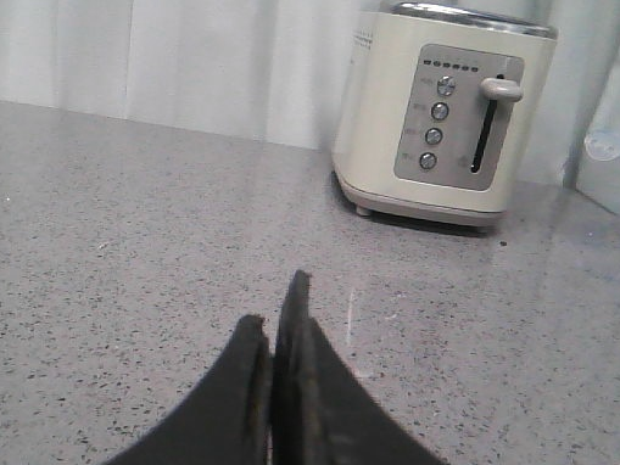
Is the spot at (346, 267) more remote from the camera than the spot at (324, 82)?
No
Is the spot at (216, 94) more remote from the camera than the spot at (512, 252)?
Yes
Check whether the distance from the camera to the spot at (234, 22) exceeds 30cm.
Yes
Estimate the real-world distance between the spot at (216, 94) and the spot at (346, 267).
Approx. 40.3cm
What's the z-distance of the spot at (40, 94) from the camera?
Approx. 73.9cm
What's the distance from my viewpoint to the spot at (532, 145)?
Approx. 76.6cm
